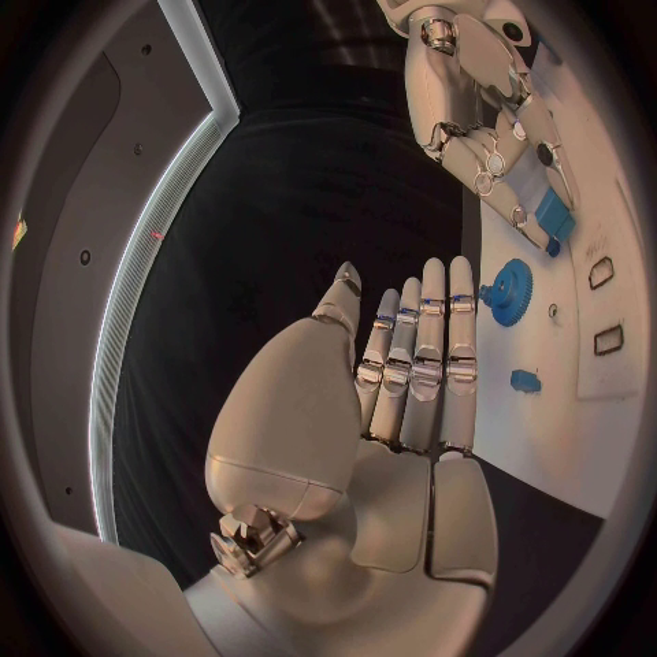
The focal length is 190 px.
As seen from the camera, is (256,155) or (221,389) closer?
(221,389)

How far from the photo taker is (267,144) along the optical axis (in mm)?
852

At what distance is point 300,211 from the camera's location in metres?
0.687

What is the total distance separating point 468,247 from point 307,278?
1.579 feet

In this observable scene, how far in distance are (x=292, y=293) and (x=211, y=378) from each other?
0.404 metres

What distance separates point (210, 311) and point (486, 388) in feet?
2.774

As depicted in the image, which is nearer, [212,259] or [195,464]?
[195,464]

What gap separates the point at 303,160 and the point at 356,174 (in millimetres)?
287

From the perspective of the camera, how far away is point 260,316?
618mm

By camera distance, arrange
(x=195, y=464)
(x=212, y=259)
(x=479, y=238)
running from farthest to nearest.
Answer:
(x=212, y=259), (x=195, y=464), (x=479, y=238)

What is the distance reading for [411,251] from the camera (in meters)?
0.580

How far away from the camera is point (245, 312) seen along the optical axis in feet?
2.071

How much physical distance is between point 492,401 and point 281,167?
1.035 metres

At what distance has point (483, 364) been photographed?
17.8cm

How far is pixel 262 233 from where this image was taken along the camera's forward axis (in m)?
0.694

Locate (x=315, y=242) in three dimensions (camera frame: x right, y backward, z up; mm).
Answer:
(-60, -643, 248)

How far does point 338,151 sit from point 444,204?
526mm

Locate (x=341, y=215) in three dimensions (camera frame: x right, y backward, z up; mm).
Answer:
(36, -653, 343)

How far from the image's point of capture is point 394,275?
1.879ft

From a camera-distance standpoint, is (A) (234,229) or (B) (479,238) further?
(A) (234,229)

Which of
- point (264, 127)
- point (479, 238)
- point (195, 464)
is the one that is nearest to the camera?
point (479, 238)

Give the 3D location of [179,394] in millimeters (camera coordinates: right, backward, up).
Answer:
(-650, -614, -227)

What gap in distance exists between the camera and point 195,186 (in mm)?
885
